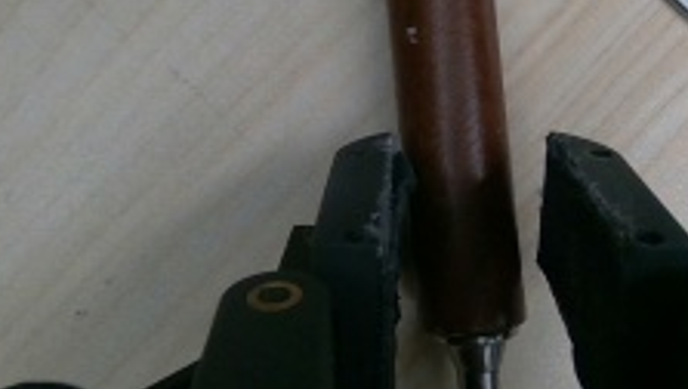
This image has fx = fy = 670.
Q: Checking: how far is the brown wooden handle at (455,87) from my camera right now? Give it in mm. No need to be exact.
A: 90
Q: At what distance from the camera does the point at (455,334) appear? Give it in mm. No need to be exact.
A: 90
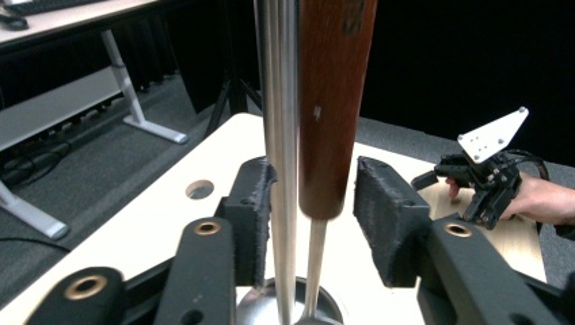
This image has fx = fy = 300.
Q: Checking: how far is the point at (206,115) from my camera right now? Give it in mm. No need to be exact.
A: 1968
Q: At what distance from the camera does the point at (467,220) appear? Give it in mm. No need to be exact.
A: 388
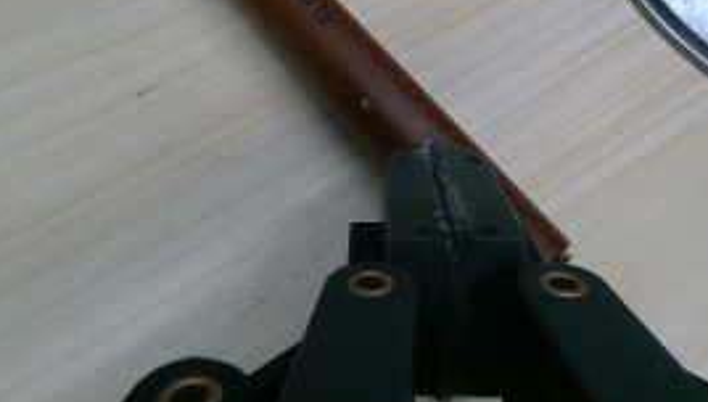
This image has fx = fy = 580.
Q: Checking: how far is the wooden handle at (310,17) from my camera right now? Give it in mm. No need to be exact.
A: 130
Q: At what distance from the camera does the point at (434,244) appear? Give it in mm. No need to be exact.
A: 76
